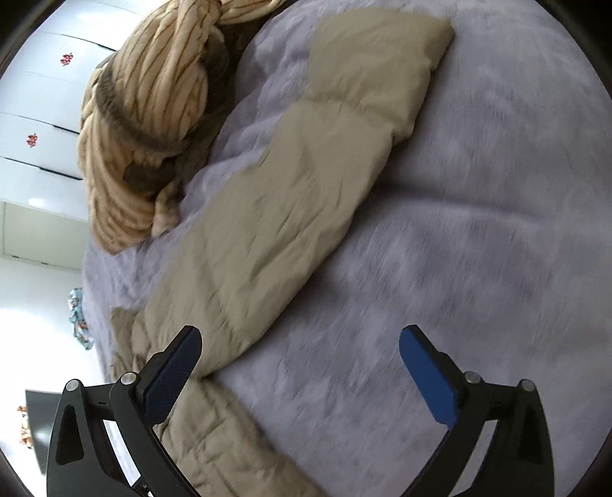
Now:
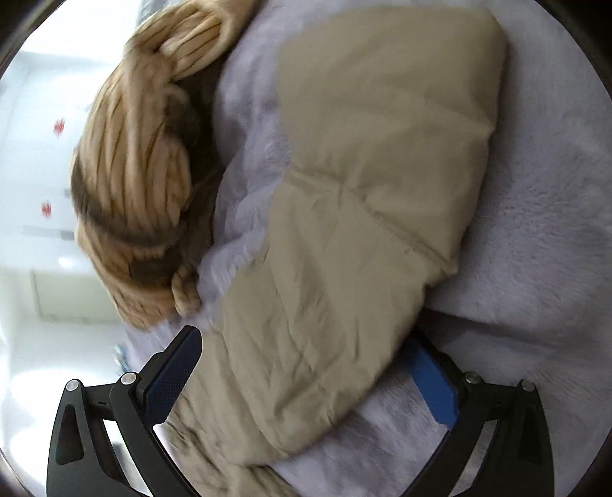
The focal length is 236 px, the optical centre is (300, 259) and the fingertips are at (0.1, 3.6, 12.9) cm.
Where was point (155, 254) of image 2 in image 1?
[153, 162]
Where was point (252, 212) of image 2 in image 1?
[255, 134]
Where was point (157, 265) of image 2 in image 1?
[151, 173]
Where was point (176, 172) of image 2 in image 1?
[197, 95]
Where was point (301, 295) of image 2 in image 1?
[296, 171]
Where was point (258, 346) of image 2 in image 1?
[244, 222]
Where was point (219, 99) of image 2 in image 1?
[251, 49]
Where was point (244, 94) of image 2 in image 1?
[278, 46]
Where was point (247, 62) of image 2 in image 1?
[288, 25]
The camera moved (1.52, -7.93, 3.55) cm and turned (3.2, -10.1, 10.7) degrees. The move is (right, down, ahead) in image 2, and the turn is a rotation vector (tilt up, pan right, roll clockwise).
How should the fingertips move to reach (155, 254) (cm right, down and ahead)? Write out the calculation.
Same point in image 1: (153, 162)
Lens distortion: too large to triangulate
Depth by eye ≈ 27.9 cm
Right of the camera ≈ -19.8 cm
Down from the camera ≈ -0.7 cm
Offset = (right, down, depth) − fingertips = (-19.8, -0.7, 27.9) − (0.1, 3.6, 12.9) = (-19.9, -4.3, 15.0) cm
Between the fingers? no
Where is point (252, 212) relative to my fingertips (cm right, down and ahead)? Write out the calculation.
Same point in image 1: (255, 134)
Lens distortion: too large to triangulate
Depth by eye ≈ 23.0 cm
Right of the camera ≈ -4.8 cm
Down from the camera ≈ -4.7 cm
Offset = (right, down, depth) − fingertips = (-4.8, -4.7, 23.0) − (0.1, 3.6, 12.9) = (-4.9, -8.3, 10.1) cm
Between the fingers? no
